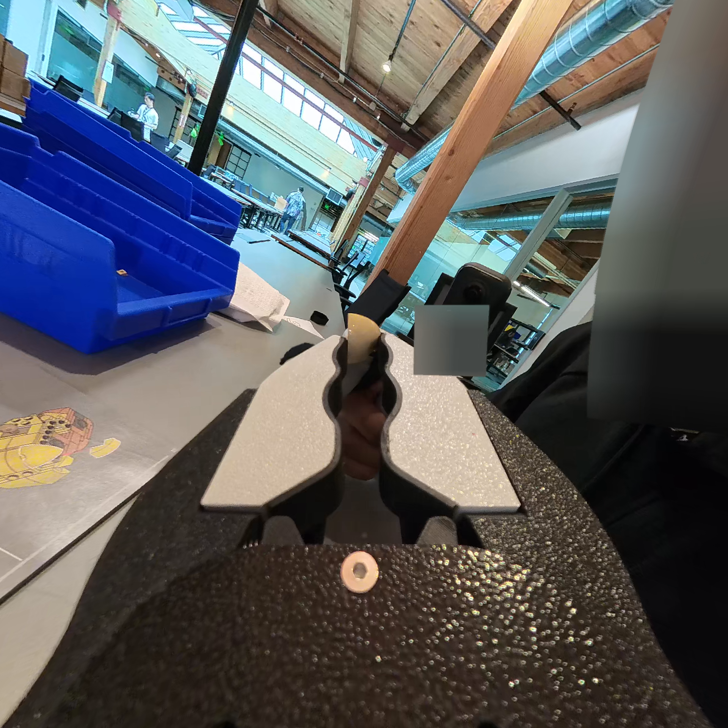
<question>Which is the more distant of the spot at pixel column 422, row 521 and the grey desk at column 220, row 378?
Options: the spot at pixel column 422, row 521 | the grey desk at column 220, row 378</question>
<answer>the grey desk at column 220, row 378</answer>
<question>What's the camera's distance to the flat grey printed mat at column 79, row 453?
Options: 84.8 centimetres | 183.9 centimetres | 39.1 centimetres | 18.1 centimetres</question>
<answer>18.1 centimetres</answer>
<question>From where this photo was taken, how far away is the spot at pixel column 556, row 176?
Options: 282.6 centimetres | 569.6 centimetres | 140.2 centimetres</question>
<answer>282.6 centimetres</answer>
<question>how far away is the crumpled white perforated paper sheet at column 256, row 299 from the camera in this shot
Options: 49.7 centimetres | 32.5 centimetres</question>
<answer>49.7 centimetres</answer>
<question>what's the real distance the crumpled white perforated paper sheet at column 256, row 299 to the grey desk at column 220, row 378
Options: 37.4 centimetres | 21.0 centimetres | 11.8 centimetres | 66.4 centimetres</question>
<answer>21.0 centimetres</answer>
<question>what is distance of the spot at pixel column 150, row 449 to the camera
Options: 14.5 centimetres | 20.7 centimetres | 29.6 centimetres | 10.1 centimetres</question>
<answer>20.7 centimetres</answer>
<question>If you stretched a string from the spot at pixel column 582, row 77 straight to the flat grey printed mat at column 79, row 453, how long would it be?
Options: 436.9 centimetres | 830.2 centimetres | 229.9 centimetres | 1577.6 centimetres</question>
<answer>436.9 centimetres</answer>
